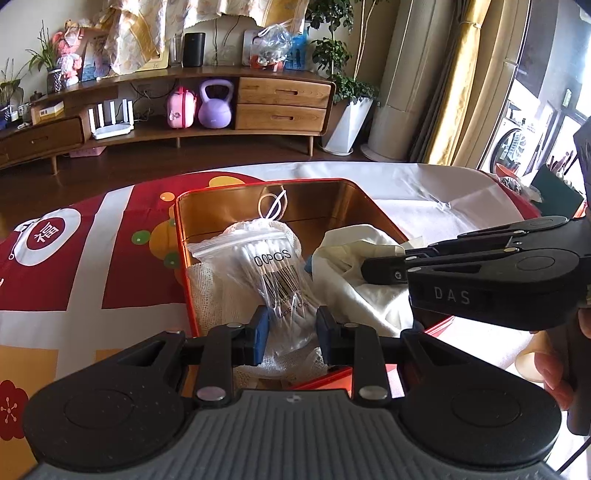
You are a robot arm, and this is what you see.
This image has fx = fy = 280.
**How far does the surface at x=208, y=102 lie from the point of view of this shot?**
~120.8 centimetres.

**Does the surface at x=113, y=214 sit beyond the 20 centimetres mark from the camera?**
Yes.

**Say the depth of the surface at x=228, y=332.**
~9.3 centimetres.

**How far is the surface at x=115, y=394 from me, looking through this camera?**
~5.0 centimetres.

